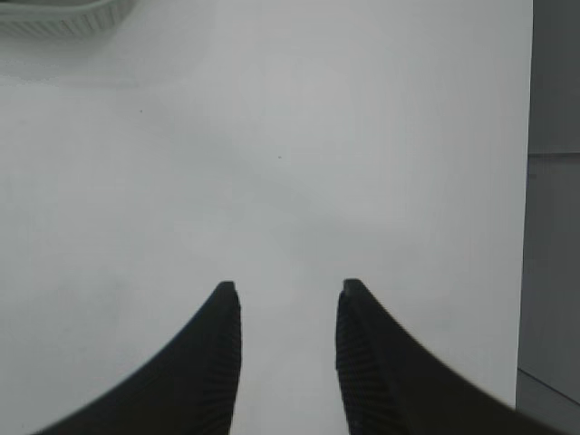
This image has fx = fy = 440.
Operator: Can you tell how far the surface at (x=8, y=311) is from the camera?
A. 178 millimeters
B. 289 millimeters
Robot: B. 289 millimeters
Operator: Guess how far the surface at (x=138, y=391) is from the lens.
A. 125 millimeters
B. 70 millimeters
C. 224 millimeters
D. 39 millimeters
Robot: B. 70 millimeters
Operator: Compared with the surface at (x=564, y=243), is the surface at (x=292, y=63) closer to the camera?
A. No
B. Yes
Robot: B. Yes
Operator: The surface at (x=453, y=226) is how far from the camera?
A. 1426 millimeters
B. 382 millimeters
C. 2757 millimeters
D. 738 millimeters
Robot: B. 382 millimeters
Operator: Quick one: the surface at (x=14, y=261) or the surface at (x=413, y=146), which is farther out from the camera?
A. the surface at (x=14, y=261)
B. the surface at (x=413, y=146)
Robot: B. the surface at (x=413, y=146)
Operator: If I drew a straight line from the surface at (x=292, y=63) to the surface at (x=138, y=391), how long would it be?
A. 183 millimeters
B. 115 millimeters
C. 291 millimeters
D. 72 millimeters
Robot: C. 291 millimeters
